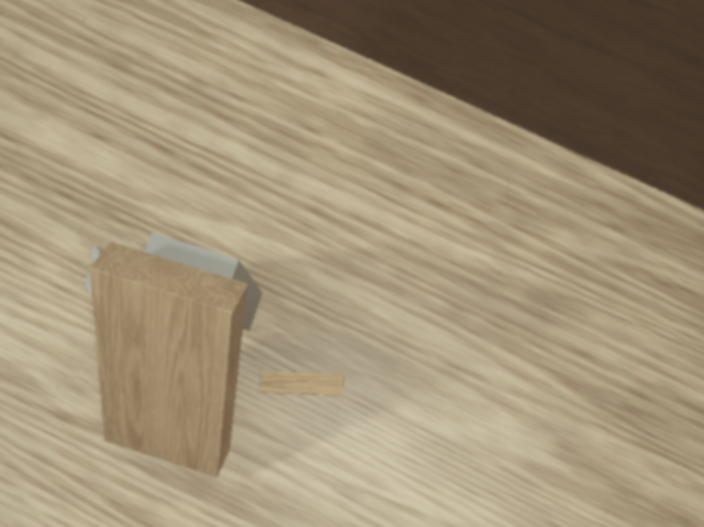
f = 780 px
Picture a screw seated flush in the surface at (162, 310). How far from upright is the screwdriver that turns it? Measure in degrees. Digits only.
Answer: 53
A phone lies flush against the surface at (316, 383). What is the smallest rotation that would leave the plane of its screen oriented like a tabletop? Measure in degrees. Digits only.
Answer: 0
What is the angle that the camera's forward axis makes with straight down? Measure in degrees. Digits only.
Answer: 12
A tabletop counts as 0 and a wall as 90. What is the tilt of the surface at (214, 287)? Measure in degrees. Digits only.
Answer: 37
